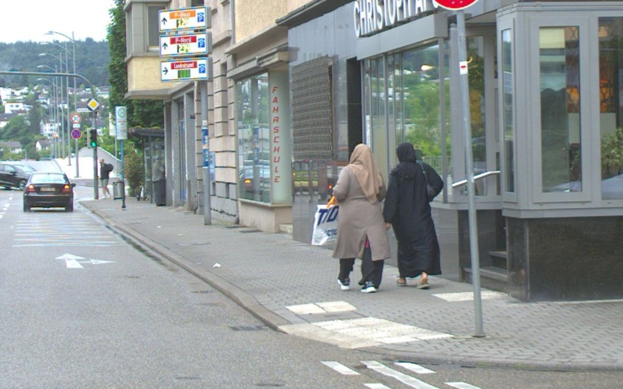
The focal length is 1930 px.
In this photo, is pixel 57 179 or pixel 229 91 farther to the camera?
pixel 57 179

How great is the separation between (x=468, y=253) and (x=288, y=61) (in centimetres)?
1505

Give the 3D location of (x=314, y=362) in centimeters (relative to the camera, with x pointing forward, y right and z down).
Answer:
(1448, 2, 125)

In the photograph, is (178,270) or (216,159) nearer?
(178,270)

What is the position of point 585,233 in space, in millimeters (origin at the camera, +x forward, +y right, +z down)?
(18067, 2557, 359)

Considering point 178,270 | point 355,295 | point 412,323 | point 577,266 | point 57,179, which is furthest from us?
point 57,179

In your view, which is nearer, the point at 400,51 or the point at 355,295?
the point at 355,295

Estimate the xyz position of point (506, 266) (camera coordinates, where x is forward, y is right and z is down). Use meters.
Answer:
(20.61, 2.08, 0.76)

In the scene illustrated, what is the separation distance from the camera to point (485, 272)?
68.2 ft

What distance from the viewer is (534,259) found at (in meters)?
20.3

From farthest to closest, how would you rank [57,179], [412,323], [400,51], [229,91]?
[57,179]
[229,91]
[400,51]
[412,323]

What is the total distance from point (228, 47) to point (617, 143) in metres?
25.3

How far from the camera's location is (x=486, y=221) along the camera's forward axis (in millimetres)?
20787

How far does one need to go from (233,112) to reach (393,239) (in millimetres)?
26763

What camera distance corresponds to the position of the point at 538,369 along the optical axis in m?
14.0

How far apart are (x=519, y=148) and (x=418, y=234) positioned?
89.2 inches

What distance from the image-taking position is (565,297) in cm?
1802

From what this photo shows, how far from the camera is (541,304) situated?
17.8 m

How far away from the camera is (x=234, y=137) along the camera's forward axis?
46.6m

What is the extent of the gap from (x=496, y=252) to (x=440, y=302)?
2536mm

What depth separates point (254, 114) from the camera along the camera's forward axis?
4203cm

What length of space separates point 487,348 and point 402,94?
29.8 feet

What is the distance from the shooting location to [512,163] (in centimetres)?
2069
